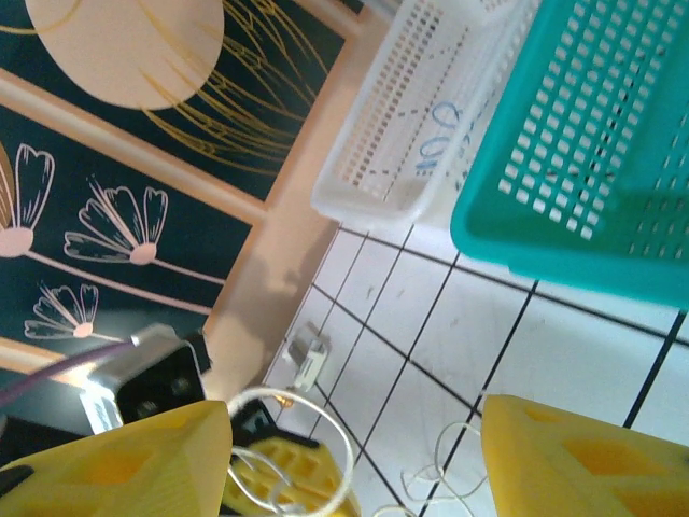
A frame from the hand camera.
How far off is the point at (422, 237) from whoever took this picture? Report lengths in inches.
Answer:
18.8 in
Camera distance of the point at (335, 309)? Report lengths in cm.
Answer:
58.6 cm
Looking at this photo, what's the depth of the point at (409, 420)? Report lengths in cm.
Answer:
37.8 cm
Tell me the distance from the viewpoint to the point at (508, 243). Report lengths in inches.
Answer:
8.6 in
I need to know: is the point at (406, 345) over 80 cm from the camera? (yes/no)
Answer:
no
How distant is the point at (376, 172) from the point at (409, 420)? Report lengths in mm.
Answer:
309 mm
